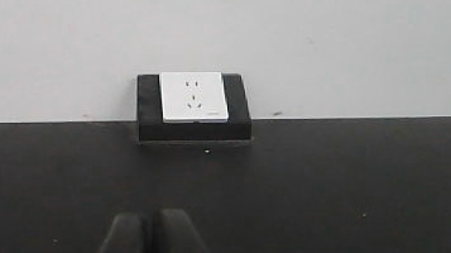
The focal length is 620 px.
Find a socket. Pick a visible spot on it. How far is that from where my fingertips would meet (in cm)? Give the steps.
Where the fingertips would meet: at (151, 252), depth: about 12.0 cm
Socket: at (195, 106), depth: about 81.4 cm
Ahead = object depth - fingertip depth = 81.4 - 12.0 = 69.4 cm
Right of the fingertips: about 5.8 cm
Down from the fingertips: about -1.7 cm
Total distance = sqrt(ahead^2 + right^2 + down^2) = sqrt(69.4^2 + 5.8^2 + (-1.7)^2) = 69.7 cm
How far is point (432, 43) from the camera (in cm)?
88.1
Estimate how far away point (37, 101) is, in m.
0.874
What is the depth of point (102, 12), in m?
0.844
